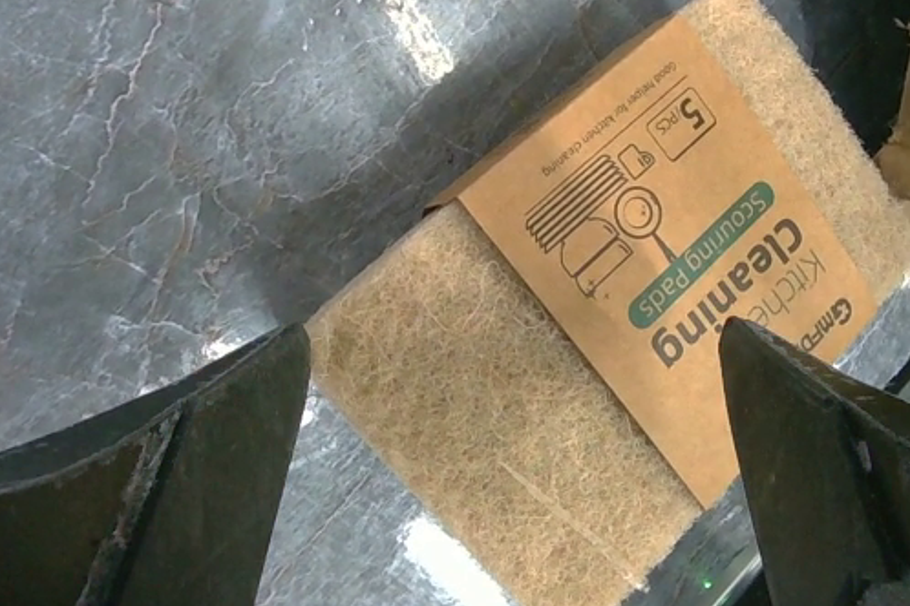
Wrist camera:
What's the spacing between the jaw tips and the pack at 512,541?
Distance is 2.0 inches.
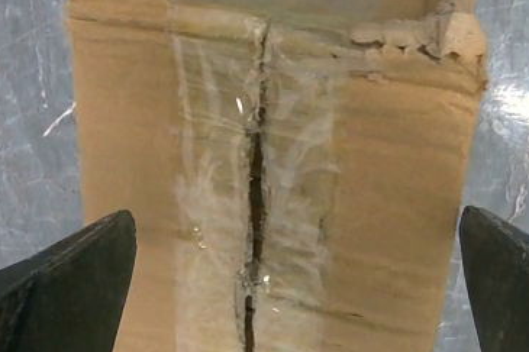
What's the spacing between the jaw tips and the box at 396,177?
Distance is 1.1 inches.
